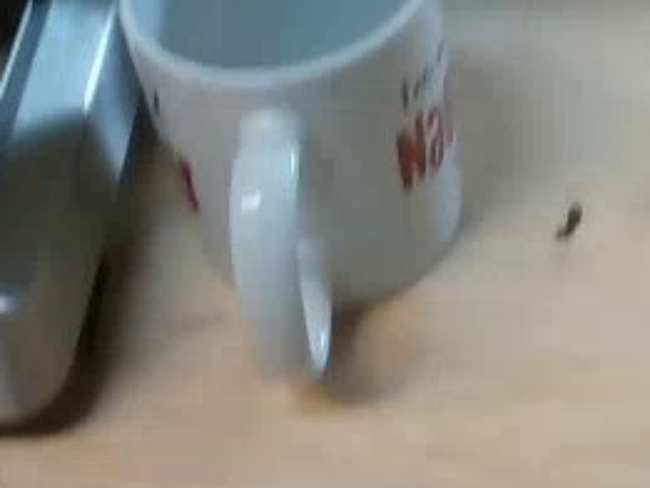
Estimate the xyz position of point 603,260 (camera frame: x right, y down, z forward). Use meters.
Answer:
(0.079, 0.005, 0.431)

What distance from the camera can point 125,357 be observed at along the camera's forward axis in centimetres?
43.0

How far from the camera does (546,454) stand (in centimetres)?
39.1

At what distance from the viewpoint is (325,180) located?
38.6cm

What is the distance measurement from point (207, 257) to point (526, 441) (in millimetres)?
114

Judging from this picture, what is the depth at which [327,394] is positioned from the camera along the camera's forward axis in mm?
412

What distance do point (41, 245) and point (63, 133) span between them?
39 mm

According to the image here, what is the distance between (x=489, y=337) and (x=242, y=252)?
0.092m

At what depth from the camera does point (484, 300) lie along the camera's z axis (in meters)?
0.427

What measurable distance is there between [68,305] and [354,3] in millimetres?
115

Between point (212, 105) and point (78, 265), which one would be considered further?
point (78, 265)

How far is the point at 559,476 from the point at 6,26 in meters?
0.206

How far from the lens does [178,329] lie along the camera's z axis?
435 millimetres

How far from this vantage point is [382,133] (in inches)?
15.13

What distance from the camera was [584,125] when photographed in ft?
1.529

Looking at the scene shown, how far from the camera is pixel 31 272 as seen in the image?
390mm

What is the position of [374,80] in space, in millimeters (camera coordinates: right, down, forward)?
(12, -40, 371)

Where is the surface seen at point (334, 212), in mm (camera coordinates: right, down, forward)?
(3, -8, 396)

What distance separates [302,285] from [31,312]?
0.072 metres

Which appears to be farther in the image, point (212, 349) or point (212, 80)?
point (212, 349)
